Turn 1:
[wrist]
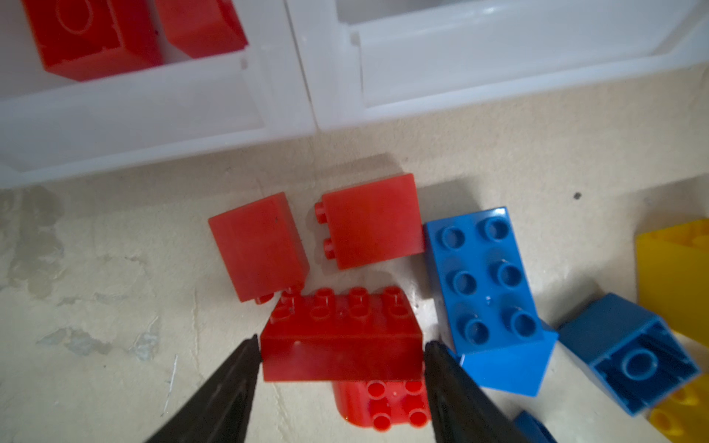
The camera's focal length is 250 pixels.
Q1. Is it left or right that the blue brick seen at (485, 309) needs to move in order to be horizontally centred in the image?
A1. Left.

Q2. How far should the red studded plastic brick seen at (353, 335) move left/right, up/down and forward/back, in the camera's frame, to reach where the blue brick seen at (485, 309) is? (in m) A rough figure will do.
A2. Right 0.05 m, up 0.01 m, back 0.00 m.

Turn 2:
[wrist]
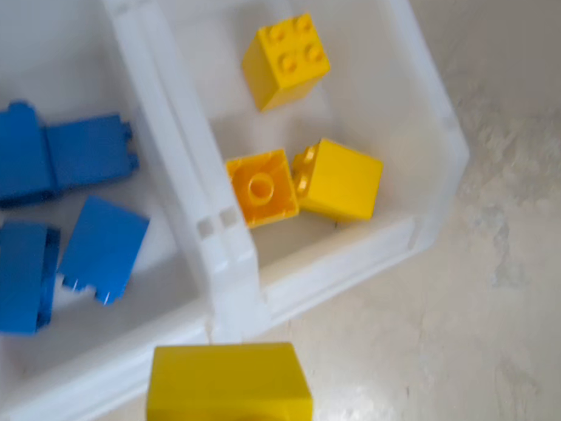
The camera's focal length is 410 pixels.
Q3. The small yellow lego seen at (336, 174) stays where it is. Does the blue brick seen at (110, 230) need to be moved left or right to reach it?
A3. Right.

